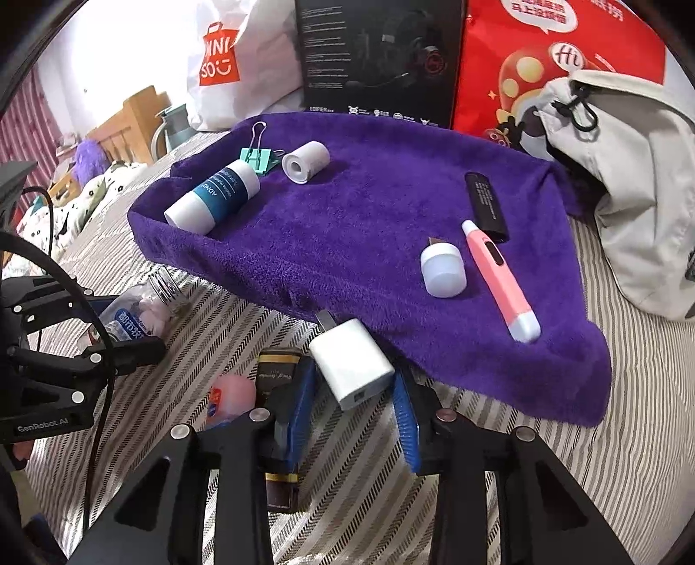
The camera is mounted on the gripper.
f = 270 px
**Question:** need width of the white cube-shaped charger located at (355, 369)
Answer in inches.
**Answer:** I'd put it at 1.0 in.

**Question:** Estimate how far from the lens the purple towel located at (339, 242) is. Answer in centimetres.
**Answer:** It's 16.8 cm away.

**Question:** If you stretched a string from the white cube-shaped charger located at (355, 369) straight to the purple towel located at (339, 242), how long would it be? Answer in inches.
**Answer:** The distance is about 3.6 in.

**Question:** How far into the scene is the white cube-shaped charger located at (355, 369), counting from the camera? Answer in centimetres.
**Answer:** 10.1 cm, roughly.

